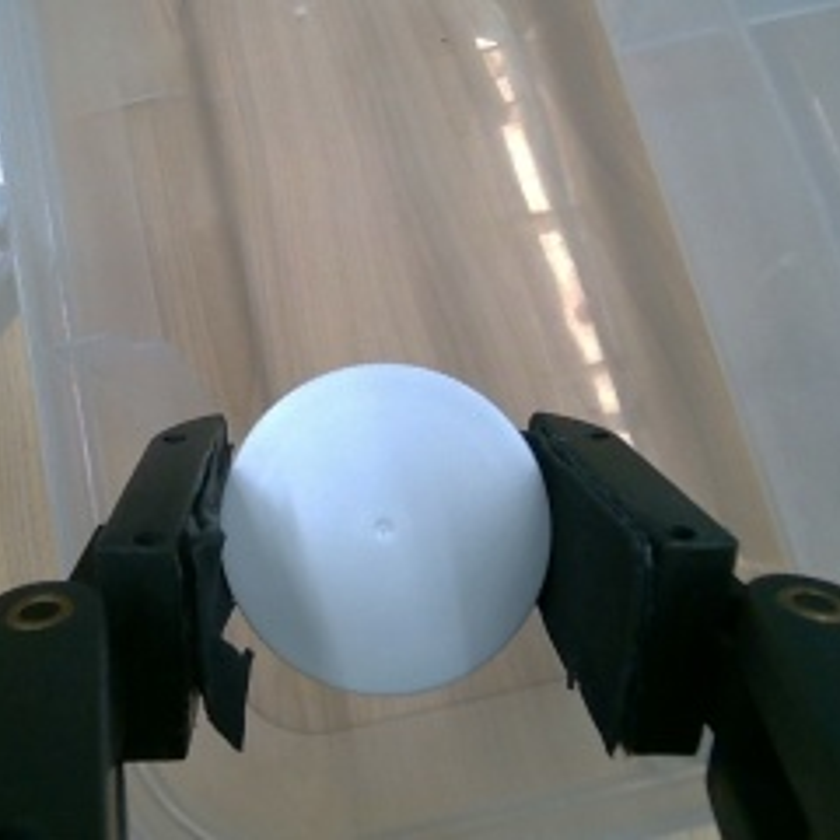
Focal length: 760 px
[request] gripper aperture needed for the white ball at x=383, y=502? Report lengths in inches. Answer in JSON.
[reply] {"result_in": 1.4}
[request] How far back from the lens is the white ball at x=383, y=502? Report lengths in inches. Answer in JSON.
[reply] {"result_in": 3.1}
